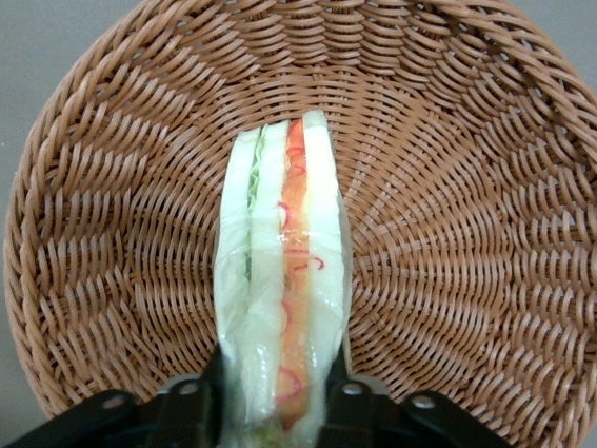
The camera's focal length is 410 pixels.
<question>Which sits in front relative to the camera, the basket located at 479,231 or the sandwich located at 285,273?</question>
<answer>the sandwich</answer>
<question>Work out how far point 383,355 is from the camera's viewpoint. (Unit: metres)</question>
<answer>~0.231 m</answer>
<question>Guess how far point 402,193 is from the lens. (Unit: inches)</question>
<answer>~8.6 in</answer>
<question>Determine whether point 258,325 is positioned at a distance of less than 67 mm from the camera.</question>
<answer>no</answer>
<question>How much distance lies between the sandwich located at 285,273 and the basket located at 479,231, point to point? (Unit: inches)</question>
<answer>~5.1 in</answer>
